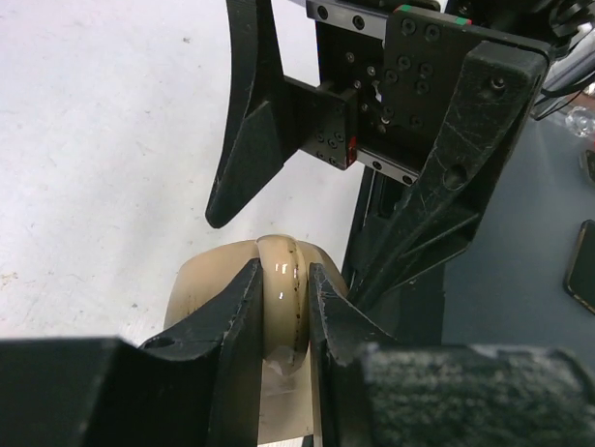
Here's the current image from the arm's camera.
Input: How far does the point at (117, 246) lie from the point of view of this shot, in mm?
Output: 430 millimeters
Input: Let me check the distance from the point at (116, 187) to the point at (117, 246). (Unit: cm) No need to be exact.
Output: 7 centimeters
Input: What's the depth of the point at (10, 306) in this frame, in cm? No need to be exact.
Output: 38 centimeters
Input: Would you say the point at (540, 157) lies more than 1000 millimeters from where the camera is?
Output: no
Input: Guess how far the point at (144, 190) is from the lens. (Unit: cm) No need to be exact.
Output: 46 centimeters
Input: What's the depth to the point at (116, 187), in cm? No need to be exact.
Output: 46 centimeters
